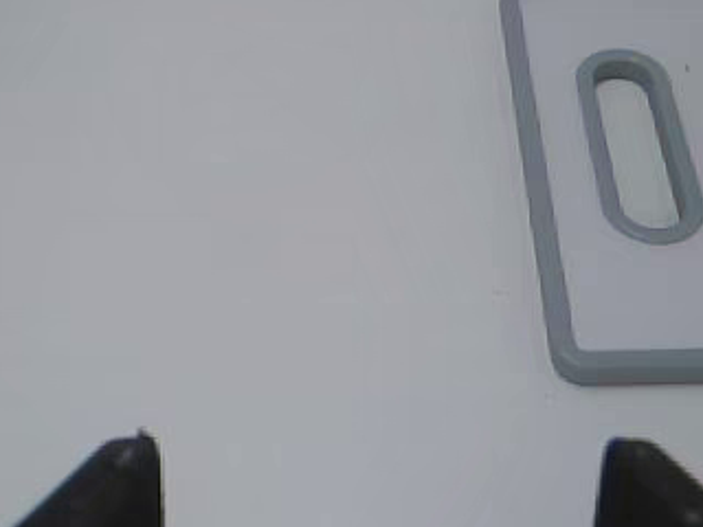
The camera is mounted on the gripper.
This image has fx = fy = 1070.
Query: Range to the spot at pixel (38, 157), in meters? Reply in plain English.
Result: Approximately 0.469 m.
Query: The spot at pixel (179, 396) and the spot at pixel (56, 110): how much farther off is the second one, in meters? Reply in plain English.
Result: 0.098 m more distance.
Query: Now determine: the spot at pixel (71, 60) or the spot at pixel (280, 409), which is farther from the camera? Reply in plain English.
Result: The spot at pixel (71, 60), it's more distant.
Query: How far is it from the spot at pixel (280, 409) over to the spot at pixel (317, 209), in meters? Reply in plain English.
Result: About 0.096 m, straight-line.
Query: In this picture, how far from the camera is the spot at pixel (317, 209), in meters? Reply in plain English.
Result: Its depth is about 0.445 m.
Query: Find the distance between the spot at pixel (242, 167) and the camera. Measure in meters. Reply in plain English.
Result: That's 0.461 m.
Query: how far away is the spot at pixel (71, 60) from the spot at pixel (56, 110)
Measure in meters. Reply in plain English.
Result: I get 0.035 m.
